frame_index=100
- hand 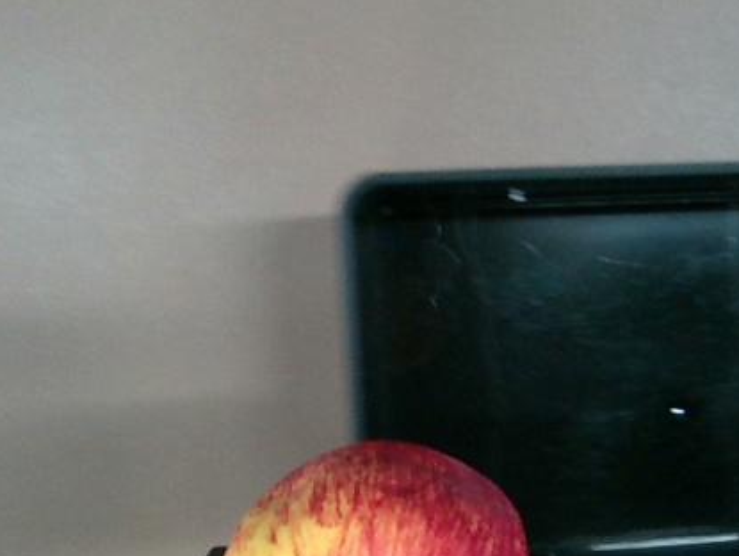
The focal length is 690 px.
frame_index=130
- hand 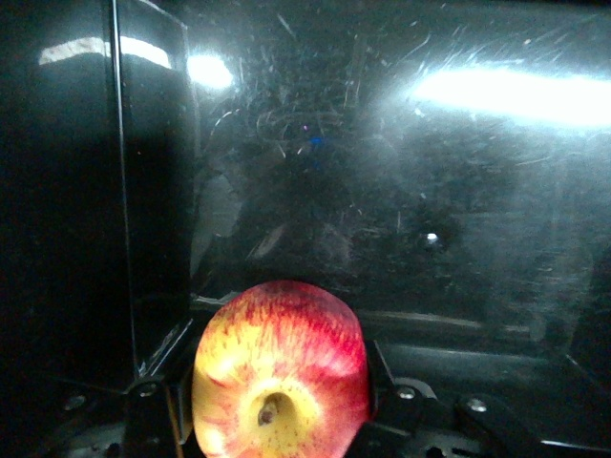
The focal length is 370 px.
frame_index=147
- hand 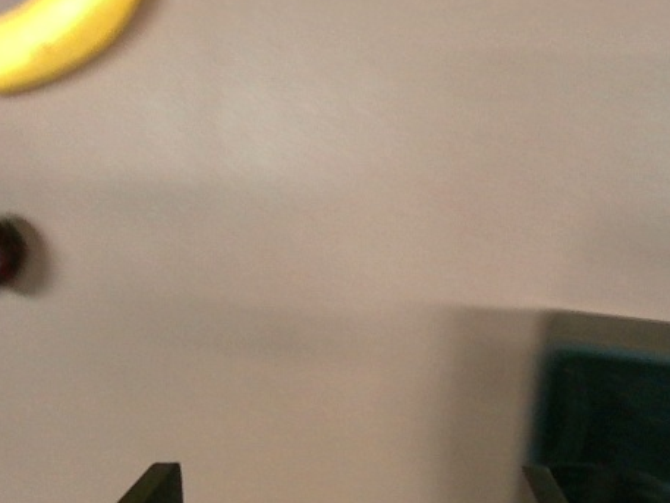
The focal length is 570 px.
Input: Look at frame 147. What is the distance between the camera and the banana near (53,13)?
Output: approx. 37.0 cm
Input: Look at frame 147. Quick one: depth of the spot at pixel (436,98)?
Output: approx. 34.3 cm
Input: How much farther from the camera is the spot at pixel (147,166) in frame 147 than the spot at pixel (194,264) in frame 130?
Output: 22.0 cm
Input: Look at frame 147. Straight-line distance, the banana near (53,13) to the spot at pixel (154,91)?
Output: approx. 7.0 cm
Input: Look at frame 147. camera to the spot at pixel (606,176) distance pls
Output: approx. 31.9 cm
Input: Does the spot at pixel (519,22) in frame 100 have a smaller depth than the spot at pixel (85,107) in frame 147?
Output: yes
